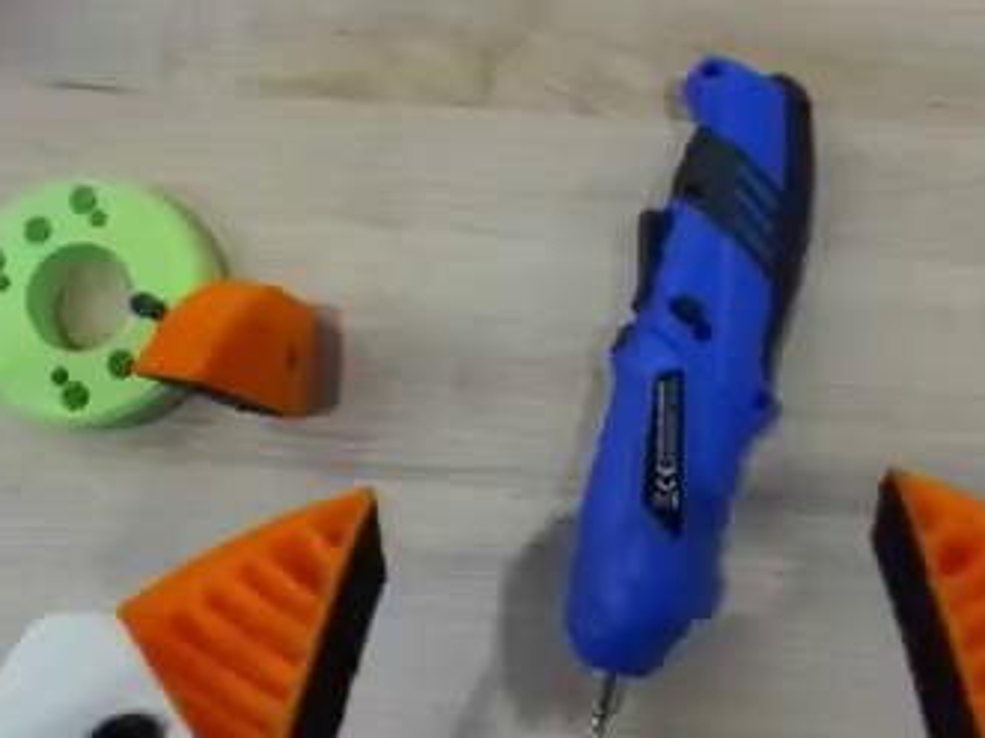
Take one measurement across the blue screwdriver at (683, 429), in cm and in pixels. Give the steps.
Actual size ~ 20.1 cm
Endpoints: (634, 677), (755, 70)
Size in pixels = sqrt((755 - 634)**2 + (677 - 70)**2) = 619 px
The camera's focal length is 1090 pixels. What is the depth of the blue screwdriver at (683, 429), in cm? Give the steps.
Depth = focal length * actual size / size in pixels = 1090 * 20.1 / 619 = 35.4 cm
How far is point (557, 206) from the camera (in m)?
0.39
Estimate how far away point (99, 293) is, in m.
0.40
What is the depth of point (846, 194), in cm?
38.7
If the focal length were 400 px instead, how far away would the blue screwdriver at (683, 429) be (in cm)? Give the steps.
Depth = focal length * actual size / size in pixels = 400 * 20.1 / 619 = 13.0 cm
